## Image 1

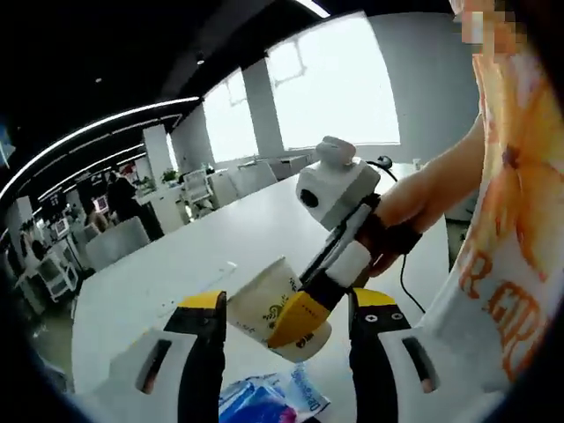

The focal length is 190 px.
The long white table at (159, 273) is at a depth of 0.5 m.
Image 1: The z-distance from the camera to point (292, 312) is 0.1 m.
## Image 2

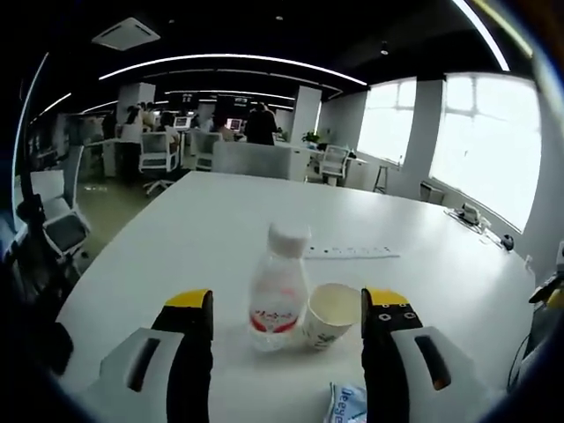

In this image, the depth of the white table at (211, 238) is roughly 0.4 m.
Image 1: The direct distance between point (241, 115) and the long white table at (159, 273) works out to 3.4 m.
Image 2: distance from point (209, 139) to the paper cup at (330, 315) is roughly 2.4 m
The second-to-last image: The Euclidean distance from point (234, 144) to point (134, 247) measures 3.3 m.
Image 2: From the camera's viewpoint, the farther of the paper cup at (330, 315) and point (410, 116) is point (410, 116).
